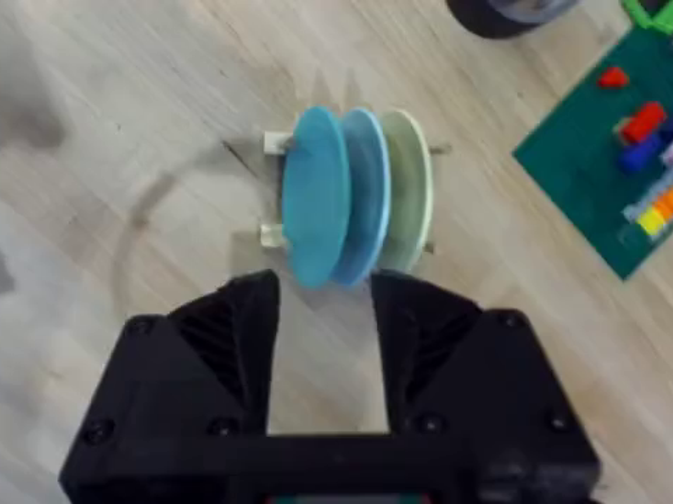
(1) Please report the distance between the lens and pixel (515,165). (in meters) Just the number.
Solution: 0.419
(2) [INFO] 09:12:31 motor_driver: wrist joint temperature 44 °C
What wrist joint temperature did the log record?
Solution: The log recorded a wrist joint temperature of 44 °C.
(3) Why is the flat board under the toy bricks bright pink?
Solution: The board under the bricks isn't pink; it's dark green.
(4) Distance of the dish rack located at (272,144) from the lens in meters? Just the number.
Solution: 0.358
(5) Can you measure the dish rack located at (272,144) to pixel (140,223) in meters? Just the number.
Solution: 0.111
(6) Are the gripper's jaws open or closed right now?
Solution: They're open.
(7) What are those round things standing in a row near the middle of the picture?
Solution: They are plates standing upright in a rack.
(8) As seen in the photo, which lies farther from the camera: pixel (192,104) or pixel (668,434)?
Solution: pixel (668,434)
